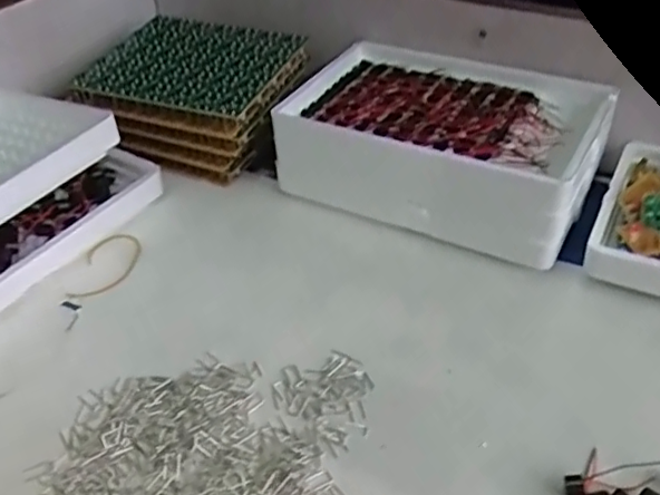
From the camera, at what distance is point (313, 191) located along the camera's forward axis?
0.539 metres

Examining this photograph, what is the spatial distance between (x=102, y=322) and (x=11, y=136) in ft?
0.559

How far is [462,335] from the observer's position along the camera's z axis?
0.439m

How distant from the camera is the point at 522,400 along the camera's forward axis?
403mm

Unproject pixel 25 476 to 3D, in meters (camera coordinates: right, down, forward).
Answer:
(-0.171, 0.129, 0.373)

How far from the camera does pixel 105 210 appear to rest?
521 millimetres

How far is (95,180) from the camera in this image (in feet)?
1.839

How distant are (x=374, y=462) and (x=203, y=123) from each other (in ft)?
1.036

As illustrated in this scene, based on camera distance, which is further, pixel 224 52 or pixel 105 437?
pixel 224 52

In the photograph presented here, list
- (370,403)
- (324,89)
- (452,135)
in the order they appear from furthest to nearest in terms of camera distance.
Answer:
(324,89), (452,135), (370,403)

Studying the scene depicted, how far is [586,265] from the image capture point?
0.471m

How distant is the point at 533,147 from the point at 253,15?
13.55 inches

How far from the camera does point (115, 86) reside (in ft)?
1.898

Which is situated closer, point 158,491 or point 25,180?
point 158,491

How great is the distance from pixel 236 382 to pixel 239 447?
0.047m

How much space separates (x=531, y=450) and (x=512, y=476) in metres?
0.021

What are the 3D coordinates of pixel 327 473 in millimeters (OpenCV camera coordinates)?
(-2, 126, 370)

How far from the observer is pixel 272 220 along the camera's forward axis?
53.9 centimetres

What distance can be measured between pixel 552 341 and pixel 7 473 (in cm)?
34.0

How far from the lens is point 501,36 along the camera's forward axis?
57.4 cm

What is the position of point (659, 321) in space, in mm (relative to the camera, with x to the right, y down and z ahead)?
(225, 51, 453)

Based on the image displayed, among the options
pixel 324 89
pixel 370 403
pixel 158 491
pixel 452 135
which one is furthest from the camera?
pixel 324 89

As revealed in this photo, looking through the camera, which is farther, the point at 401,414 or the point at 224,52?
the point at 224,52
